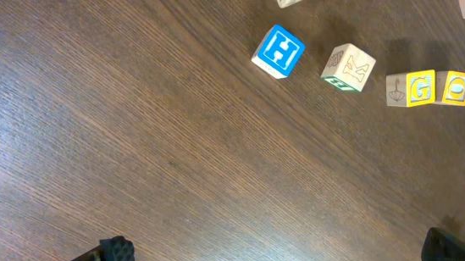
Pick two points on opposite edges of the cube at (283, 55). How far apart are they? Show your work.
True span ~ 3.1 cm
Edges: (263, 41), (296, 64)
Apparent span = sqrt((296 - 263)**2 + (64 - 41)**2) = 40 px
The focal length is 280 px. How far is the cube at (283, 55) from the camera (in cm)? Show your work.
Distance = focal length * true span / apparent span = 280 * 3.1 / 40 = 21.7 cm
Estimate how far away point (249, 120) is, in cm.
25.4
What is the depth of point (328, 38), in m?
0.25
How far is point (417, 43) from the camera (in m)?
0.28
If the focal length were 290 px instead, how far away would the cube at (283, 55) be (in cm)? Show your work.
Distance = focal length * true span / apparent span = 290 * 3.1 / 40 = 22.5 cm
